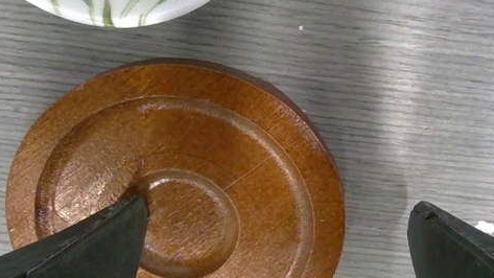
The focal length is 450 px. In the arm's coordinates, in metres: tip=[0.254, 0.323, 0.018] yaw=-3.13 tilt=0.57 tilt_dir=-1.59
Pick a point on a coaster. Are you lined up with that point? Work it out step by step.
Coaster: at (177, 131)
Where the gripper would land: (274, 211)
Gap right in the image ≈ -0.030 m
Gap up in the image ≈ 0.028 m
Image right, in the arm's axes = (cos(yaw), sin(yaw)) = (cos(-3.13), sin(-3.13)) = (-1.000, -0.012)
Image up, in the arm's axes = (-sin(yaw), cos(yaw)) = (0.012, -1.000)
Move = gap right × image right + gap up × image up = -0.030 × (-1.000, -0.012) + 0.028 × (0.012, -1.000) = (0.030, -0.028) m
Goal = tip + move = (0.254, 0.323) + (0.030, -0.028) = (0.284, 0.295) m
Distance to move = √(0.030² + (-0.028)²) = 0.041 m
Lined up (within 0.02 m)? 0.041 ≥ 0.02, so no
